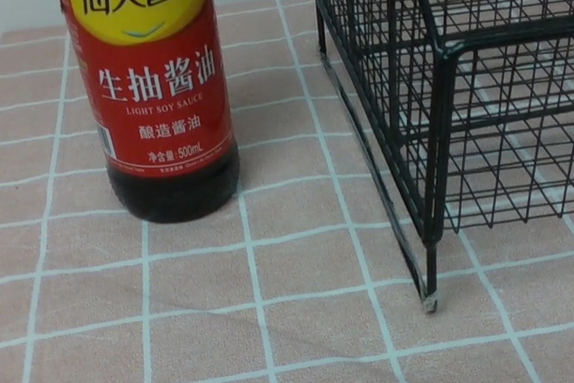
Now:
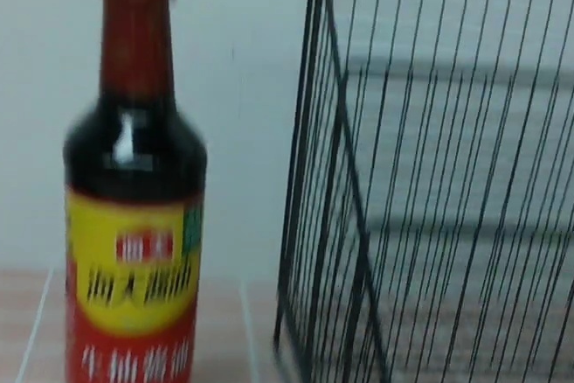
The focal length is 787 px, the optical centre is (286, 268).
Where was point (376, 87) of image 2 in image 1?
out of view
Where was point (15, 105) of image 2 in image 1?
out of view
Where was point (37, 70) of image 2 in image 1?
out of view
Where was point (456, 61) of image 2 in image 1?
out of view
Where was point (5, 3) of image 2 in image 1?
out of view
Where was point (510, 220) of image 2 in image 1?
out of view
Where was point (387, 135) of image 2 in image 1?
out of view
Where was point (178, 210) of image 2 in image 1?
out of view
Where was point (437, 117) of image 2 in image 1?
out of view
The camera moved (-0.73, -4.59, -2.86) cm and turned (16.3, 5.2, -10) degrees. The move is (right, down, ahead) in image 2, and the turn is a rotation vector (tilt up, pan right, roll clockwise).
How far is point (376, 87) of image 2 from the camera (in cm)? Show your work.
In image 1: out of view, so can't triangulate
Depth by eye ≈ 56.2 cm
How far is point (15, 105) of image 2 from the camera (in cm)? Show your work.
In image 1: out of view, so can't triangulate
Depth by eye ≈ 55.0 cm
